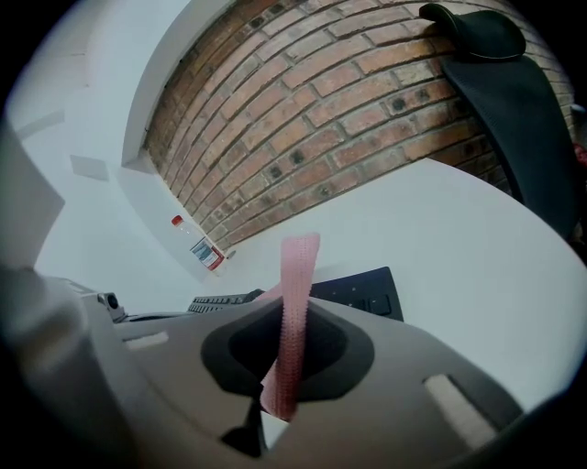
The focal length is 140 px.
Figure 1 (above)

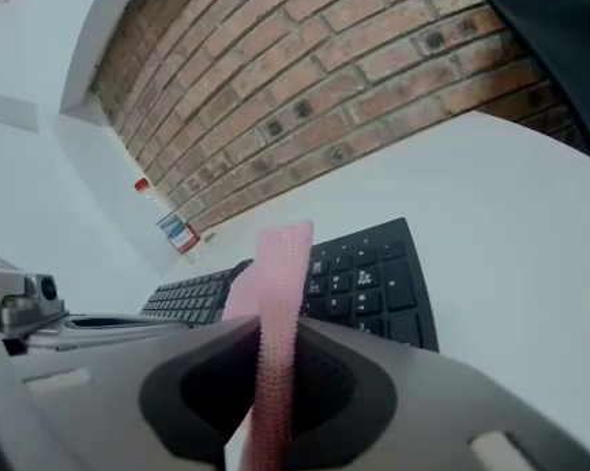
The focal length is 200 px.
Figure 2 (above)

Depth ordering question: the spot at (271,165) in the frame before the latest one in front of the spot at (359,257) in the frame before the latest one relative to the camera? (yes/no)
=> No
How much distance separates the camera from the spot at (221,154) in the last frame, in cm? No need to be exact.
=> 49
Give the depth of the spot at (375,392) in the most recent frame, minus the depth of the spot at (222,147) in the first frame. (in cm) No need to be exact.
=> -33
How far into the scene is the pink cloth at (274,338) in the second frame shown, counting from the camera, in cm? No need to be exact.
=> 9
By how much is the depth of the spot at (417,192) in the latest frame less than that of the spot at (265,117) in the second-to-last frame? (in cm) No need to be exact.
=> 9
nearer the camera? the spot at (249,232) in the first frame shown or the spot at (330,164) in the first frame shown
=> spot at (330,164) in the first frame shown
